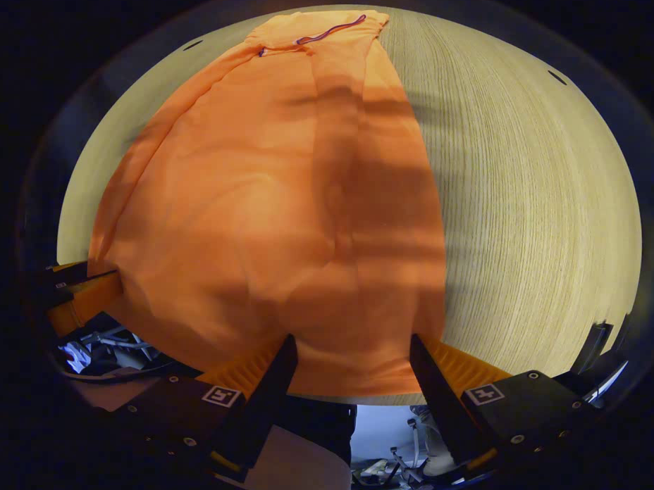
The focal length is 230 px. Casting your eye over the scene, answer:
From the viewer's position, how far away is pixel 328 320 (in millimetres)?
132

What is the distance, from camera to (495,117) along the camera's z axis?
0.127 metres

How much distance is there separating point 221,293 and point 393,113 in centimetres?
19.0

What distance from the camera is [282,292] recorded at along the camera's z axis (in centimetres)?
13.6

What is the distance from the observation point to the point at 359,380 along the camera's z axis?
0.428ft

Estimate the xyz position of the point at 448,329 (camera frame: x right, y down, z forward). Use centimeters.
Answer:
(7.8, 6.3, 12.3)

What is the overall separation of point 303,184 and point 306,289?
0.074 metres

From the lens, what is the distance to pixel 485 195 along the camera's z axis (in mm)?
124

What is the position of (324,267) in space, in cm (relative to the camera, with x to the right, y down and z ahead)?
(-0.2, 1.5, 13.5)

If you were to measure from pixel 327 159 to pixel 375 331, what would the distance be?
0.127 m

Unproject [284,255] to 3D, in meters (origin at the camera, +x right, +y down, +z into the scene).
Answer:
(-0.026, 0.007, 0.135)

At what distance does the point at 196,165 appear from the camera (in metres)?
0.151

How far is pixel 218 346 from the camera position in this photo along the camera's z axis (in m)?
0.140

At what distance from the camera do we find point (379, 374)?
0.129m

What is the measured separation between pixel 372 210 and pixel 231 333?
0.135 metres

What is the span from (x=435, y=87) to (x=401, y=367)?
0.853 ft

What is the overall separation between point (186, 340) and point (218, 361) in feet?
0.109

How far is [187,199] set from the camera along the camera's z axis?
14.9 cm
